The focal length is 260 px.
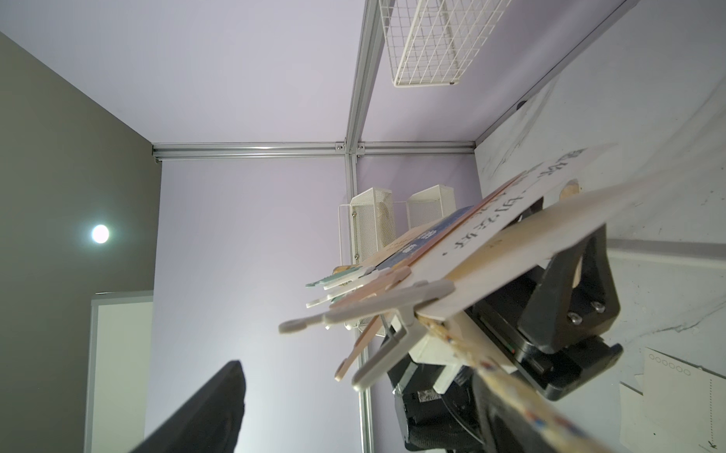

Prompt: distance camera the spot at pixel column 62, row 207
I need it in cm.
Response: 150.1 cm

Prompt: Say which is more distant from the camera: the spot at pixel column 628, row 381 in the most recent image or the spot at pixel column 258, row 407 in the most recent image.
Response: the spot at pixel column 258, row 407 in the most recent image

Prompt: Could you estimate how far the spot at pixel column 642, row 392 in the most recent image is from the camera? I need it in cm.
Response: 41.6 cm

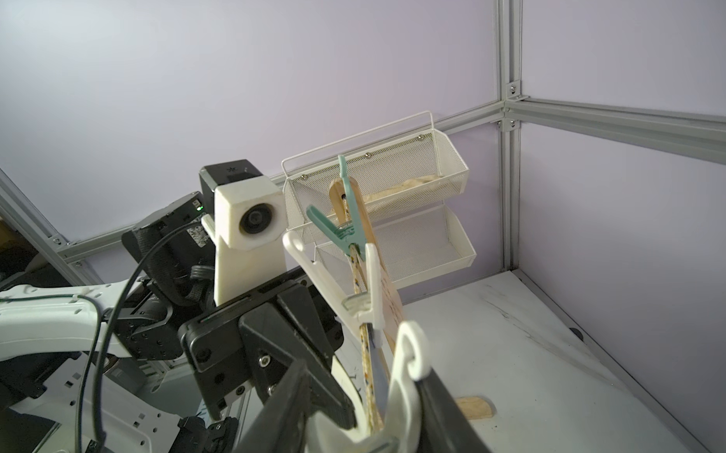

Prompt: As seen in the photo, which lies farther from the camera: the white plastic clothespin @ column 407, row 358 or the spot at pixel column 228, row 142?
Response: the spot at pixel column 228, row 142

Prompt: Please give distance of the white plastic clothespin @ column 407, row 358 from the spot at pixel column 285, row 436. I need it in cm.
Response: 3.9 cm

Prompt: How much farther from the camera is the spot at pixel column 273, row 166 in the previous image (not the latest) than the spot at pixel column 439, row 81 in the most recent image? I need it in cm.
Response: 24.9 cm

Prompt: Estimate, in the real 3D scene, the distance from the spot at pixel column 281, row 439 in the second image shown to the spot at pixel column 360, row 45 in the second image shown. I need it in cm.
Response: 55.1 cm

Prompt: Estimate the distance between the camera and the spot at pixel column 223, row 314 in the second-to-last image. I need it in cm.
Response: 69.0 cm

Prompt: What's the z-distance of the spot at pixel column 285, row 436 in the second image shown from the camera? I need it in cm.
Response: 7.0 cm

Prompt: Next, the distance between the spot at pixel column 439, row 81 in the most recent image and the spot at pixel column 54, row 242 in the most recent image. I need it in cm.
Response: 87.3 cm

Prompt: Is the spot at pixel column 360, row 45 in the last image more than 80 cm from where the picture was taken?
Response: no

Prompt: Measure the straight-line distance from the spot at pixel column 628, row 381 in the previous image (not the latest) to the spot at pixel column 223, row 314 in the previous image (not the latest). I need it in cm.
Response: 83.8 cm

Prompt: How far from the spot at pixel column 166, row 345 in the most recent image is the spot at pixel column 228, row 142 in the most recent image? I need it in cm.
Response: 40.2 cm

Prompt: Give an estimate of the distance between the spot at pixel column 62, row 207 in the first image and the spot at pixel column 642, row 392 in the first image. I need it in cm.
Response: 250.2 cm

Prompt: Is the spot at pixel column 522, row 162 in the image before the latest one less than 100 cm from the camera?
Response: yes

